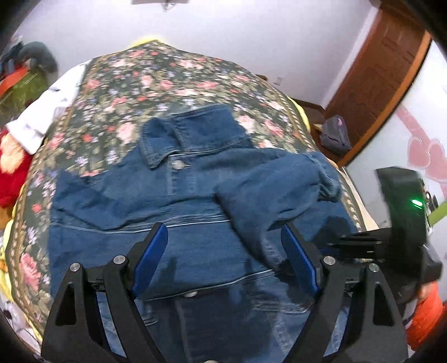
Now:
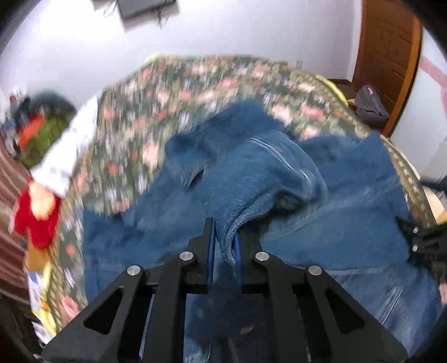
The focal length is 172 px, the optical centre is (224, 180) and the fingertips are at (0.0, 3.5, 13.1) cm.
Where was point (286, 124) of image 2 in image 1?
[249, 132]
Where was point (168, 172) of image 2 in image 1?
[140, 150]
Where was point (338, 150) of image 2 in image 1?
[286, 162]
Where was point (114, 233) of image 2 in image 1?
[84, 195]
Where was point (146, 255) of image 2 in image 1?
[109, 221]
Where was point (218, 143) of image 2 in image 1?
[188, 135]
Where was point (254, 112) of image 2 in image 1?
[224, 116]
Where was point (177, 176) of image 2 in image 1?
[147, 155]
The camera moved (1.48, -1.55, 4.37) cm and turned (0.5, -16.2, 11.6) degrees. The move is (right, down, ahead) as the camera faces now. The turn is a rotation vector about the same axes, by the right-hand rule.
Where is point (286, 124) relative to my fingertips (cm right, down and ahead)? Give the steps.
In image 1: (249, 132)
Lens distortion: small
Without the rotation = (249, 132) rotated by (-0.5, 16.2, -11.6) degrees = (290, 120)
Parallax in x = 290 - 286 = 4 px, too small to triangulate
Depth by eye ≈ 28.6 cm
Right of the camera ≈ 11.3 cm
Down from the camera ≈ -10.1 cm
Offset = (right, down, depth) - fingertips = (11.3, -10.1, 28.6) - (0.0, 3.5, 13.1) = (11.3, -13.6, 15.5) cm
Is that point where the fingertips would close? no
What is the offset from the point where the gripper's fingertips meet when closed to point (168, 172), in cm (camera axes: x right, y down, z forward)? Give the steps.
In image 1: (140, 150)
Lens distortion: too large to triangulate
Depth by eye ≈ 25.9 cm
Right of the camera ≈ -8.7 cm
Down from the camera ≈ -1.1 cm
Offset = (right, down, depth) - fingertips = (-8.7, -1.1, 25.9) - (0.0, 3.5, 13.1) = (-8.7, -4.6, 12.8) cm
Is that point where the fingertips would close? no
